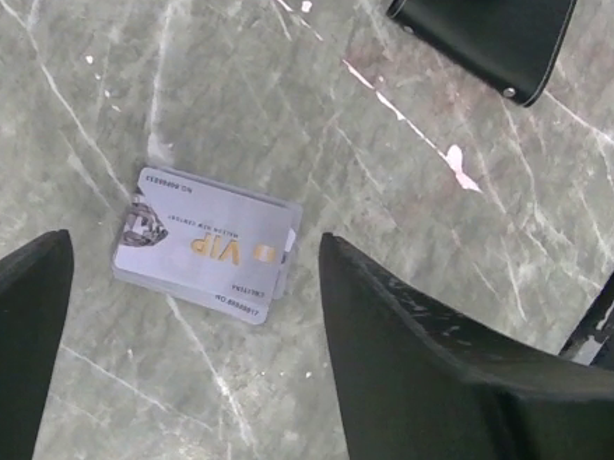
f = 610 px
Along the gripper's forward direction, how far do the fingertips have left to the card holder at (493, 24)?
[1] 0.387 meters [2] 0.214 meters
[2] 0.214 meters
Right or left: which way to slide the gripper toward the card holder?
[1] left [2] right
[2] right
